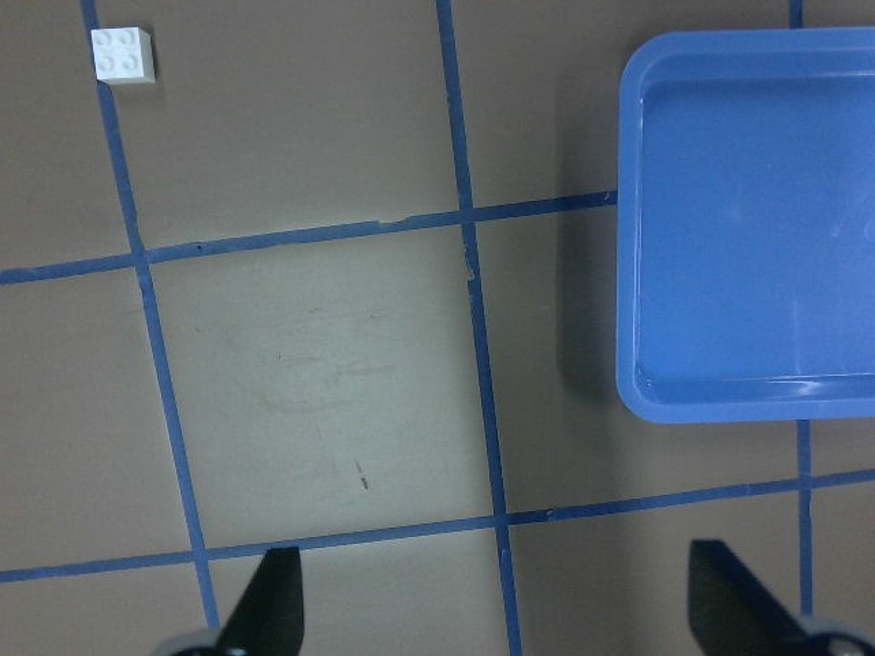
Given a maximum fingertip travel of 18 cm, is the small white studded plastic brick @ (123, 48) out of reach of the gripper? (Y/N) Y
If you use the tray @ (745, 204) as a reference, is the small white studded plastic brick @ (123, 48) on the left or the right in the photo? Left
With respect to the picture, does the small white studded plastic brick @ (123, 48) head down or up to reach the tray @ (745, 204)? Down
